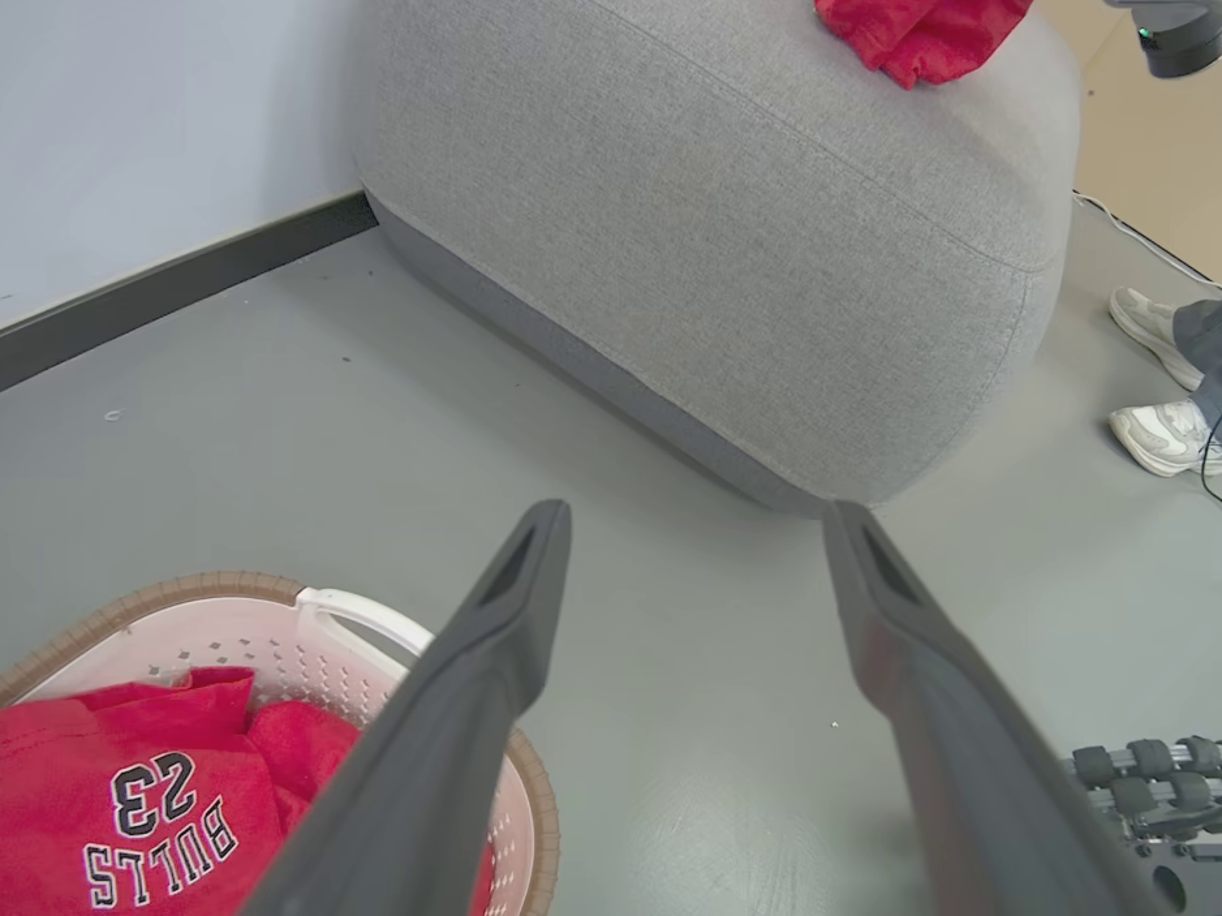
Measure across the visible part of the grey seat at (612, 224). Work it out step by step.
Actual span ≈ 54.7 cm
Opposite edges: (366, 196), (1062, 276)
Span in pixels = √((1062 - 366)² + (276 - 196)²) = 701 px
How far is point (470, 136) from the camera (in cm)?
45.1
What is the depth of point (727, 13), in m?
0.400
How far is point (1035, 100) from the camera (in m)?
0.508
